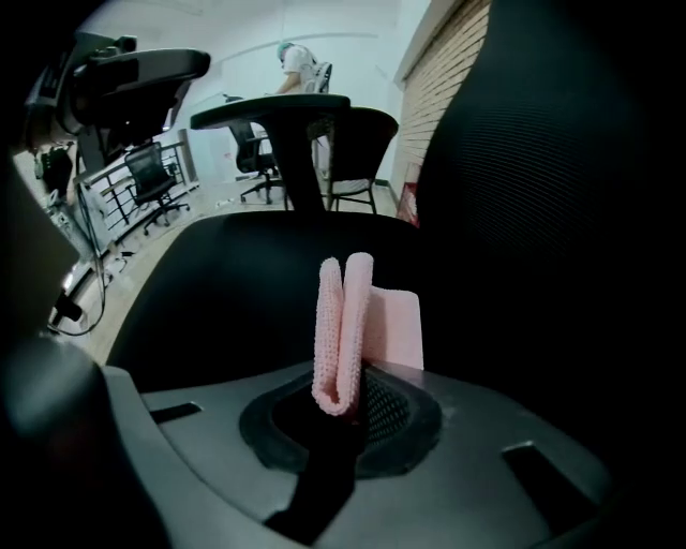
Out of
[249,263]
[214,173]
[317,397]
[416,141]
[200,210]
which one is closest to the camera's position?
[317,397]

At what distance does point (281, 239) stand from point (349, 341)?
0.574 ft

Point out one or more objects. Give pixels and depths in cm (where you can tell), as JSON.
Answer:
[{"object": "backrest", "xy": [556, 193]}, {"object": "folded pink cloth", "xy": [348, 321], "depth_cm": 9.2}]

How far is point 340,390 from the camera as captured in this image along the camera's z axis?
74mm

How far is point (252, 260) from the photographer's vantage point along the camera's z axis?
0.185 metres

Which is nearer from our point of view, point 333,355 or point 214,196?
point 333,355

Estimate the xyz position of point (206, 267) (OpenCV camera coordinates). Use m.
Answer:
(-0.179, -0.010, 0.170)

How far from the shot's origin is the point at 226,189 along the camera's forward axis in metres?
2.168

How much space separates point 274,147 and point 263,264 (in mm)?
183

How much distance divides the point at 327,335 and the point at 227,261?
178 mm

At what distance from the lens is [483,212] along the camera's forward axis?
0.135m

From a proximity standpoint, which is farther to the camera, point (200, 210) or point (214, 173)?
point (214, 173)

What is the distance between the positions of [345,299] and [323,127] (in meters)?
0.573

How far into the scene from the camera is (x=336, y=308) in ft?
0.309

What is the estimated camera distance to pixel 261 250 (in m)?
0.195

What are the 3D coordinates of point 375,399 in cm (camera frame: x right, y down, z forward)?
(1.7, 6.9, 7.5)

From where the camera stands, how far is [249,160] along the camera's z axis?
1292 millimetres

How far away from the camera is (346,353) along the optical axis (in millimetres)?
82
